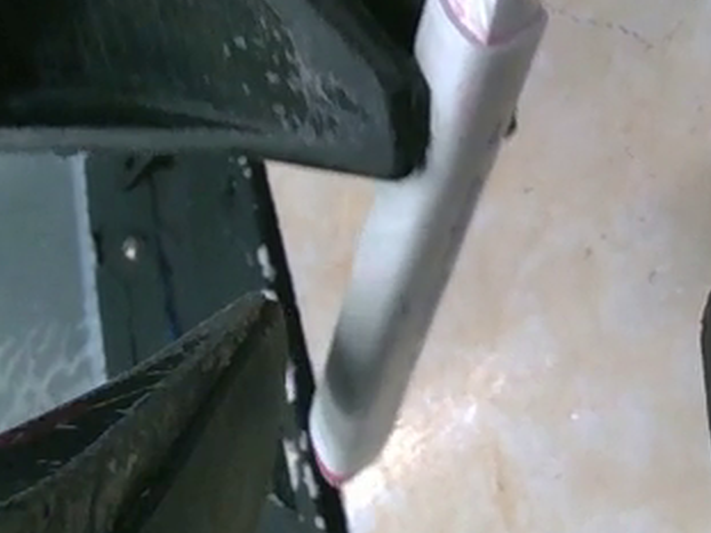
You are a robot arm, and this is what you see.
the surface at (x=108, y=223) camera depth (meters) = 0.472
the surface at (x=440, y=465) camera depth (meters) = 0.292
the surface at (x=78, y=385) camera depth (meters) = 0.467
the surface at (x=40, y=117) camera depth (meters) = 0.140
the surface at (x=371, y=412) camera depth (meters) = 0.130
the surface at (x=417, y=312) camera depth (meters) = 0.120
